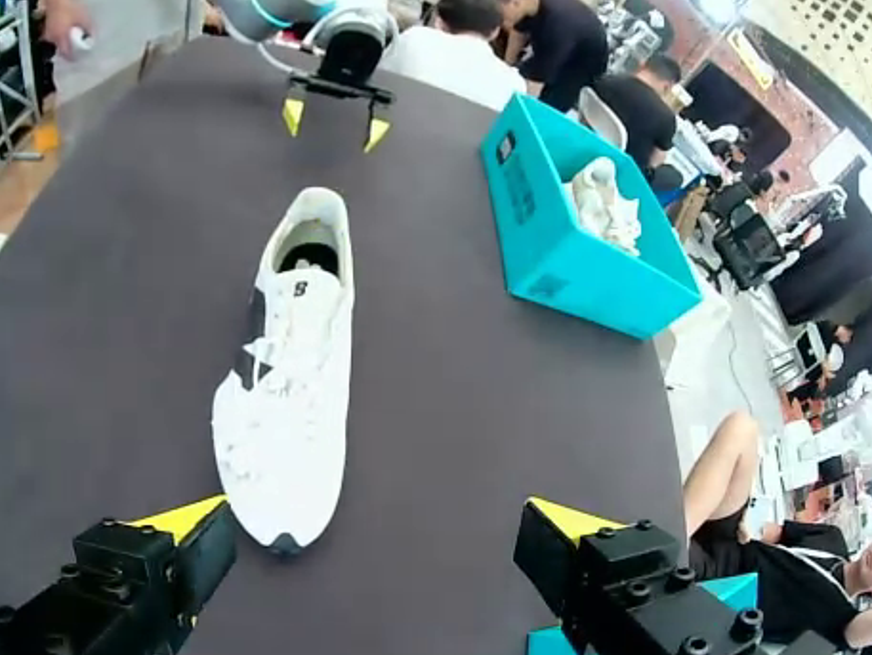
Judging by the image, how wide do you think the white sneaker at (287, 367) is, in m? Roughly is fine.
A gripper closing on the white sneaker at (287, 367) needs an opening of about 0.09 m.
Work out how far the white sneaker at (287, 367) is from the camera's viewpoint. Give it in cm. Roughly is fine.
The estimated depth of the white sneaker at (287, 367) from the camera is 29 cm.
